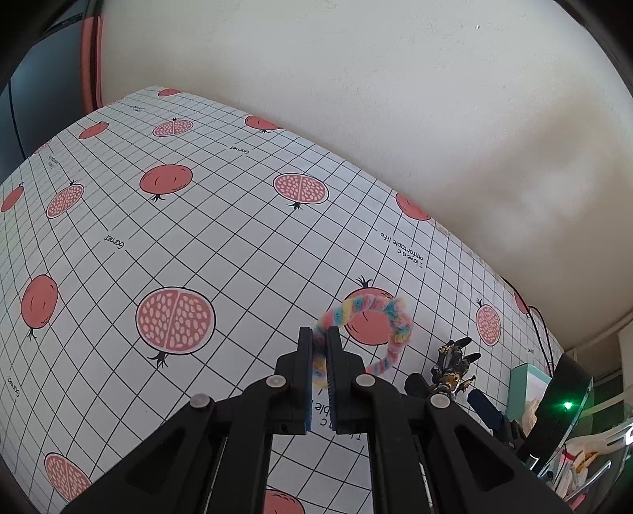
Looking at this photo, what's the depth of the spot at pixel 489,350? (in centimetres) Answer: Estimated at 25.8 centimetres.
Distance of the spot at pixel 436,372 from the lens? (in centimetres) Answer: About 20.9 centimetres from the camera.
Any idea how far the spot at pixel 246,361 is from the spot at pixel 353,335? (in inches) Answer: I get 3.8 inches.
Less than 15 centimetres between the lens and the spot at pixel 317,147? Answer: Nope
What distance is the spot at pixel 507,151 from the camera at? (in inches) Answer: I'd say 10.4 inches.
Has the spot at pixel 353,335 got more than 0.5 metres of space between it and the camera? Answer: Nope
